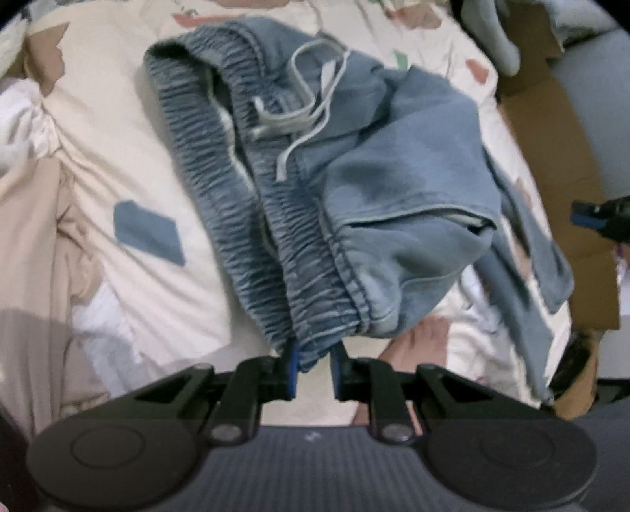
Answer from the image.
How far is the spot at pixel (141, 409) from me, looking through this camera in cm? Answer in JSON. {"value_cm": 6.3}
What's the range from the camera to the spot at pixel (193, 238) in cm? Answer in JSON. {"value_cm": 22.5}
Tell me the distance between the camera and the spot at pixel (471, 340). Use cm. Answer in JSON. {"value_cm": 38.8}
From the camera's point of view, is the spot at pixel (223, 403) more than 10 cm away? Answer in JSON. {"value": false}
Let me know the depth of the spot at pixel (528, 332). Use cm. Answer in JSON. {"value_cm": 49.4}
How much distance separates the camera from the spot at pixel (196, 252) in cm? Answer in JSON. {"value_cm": 22.9}
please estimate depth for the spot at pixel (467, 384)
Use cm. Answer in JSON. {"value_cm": 7.7}
